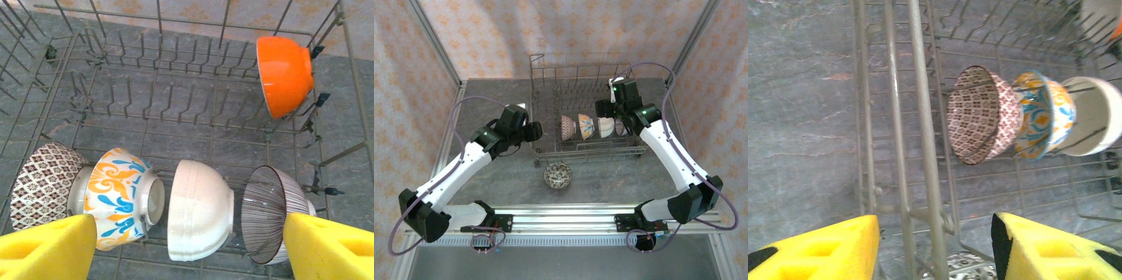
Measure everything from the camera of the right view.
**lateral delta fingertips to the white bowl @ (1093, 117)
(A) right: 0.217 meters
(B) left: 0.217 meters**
(A) right: 0.217 meters

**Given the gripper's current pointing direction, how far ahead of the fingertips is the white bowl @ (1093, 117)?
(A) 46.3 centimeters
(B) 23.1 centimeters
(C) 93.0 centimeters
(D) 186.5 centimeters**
(B) 23.1 centimeters

